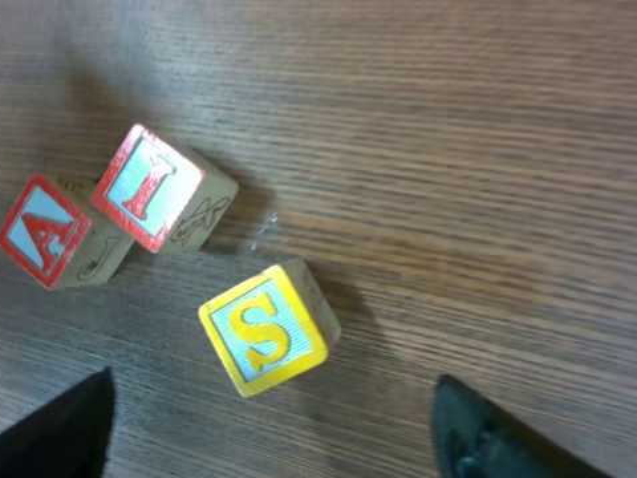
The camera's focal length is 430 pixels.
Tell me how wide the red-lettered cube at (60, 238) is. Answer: Approx. 4.1 centimetres
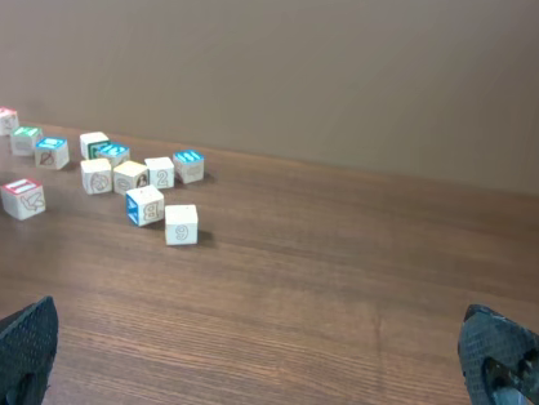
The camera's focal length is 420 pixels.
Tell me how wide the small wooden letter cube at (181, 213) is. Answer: Approx. 3.1 centimetres
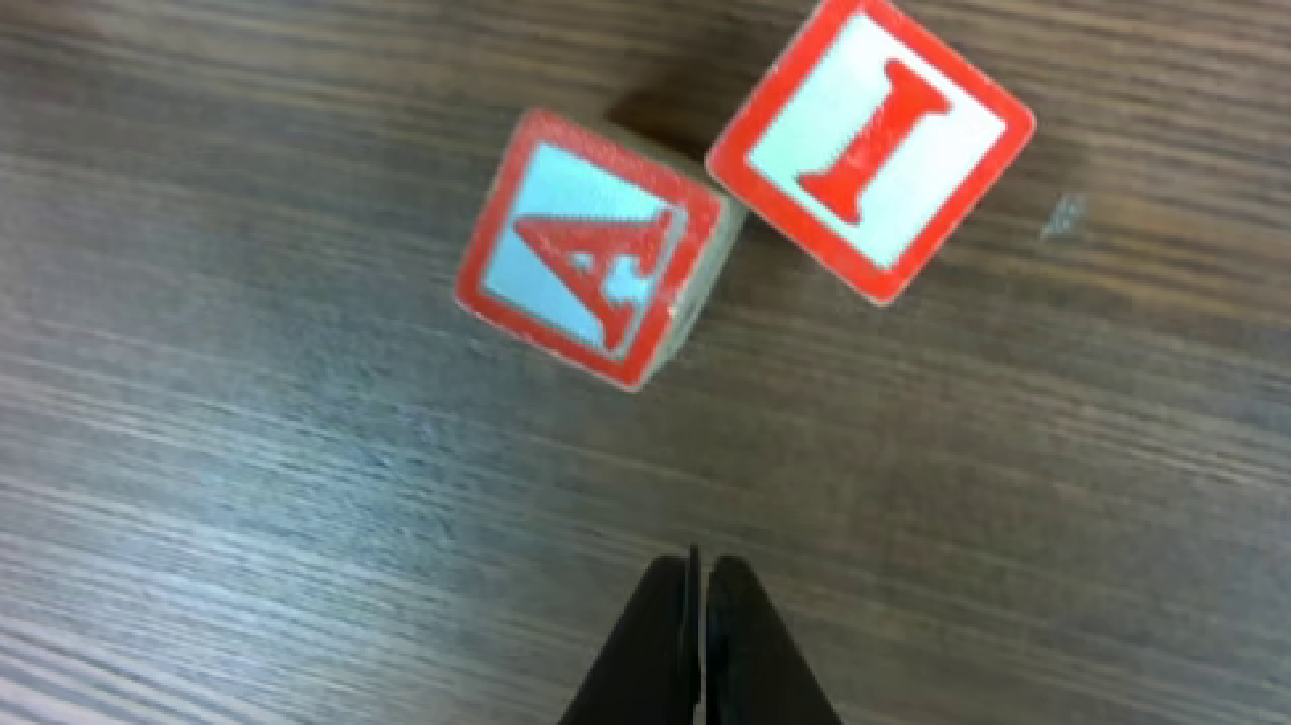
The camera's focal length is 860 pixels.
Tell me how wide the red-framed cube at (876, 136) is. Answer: Approx. 3.0 centimetres
